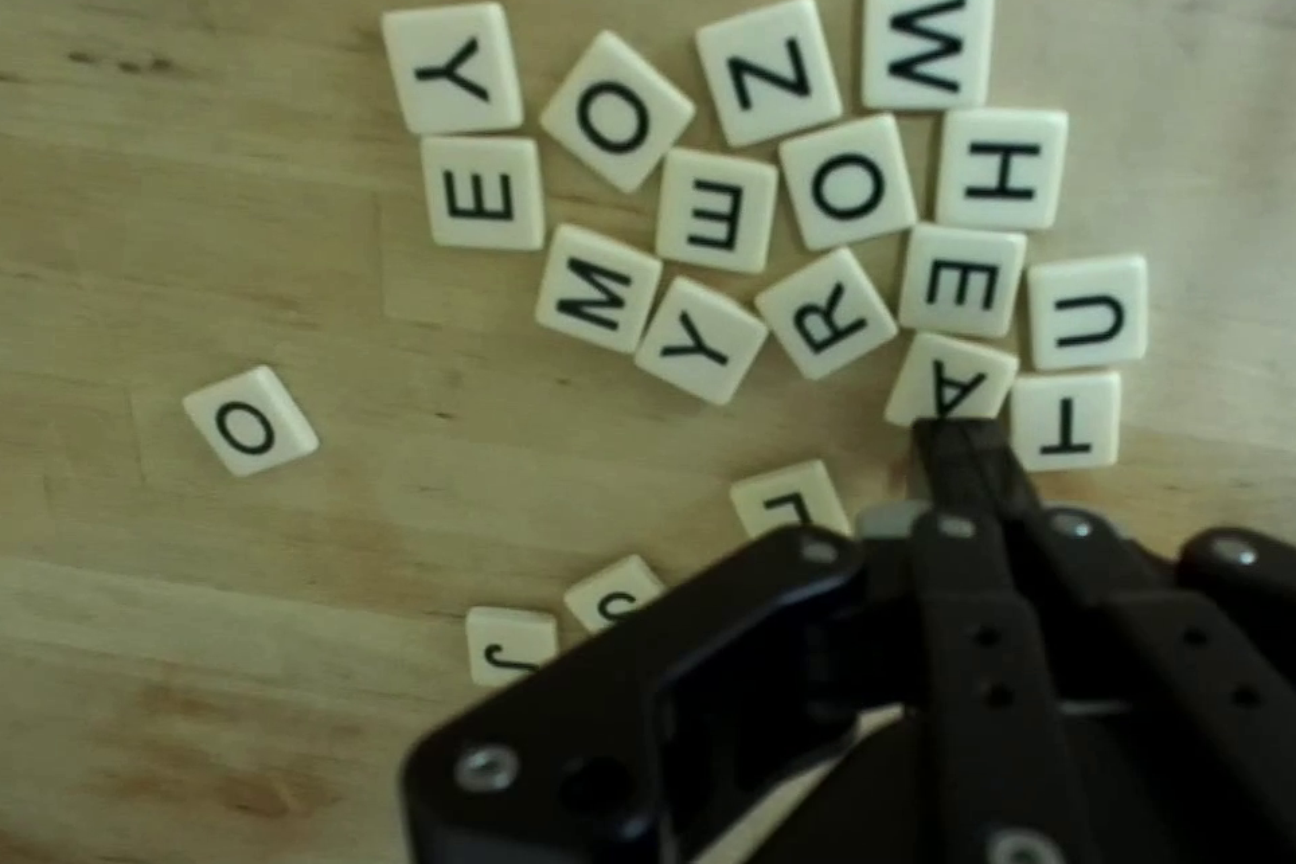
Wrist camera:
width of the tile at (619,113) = 0.7 inches.
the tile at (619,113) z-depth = 6.1 inches.
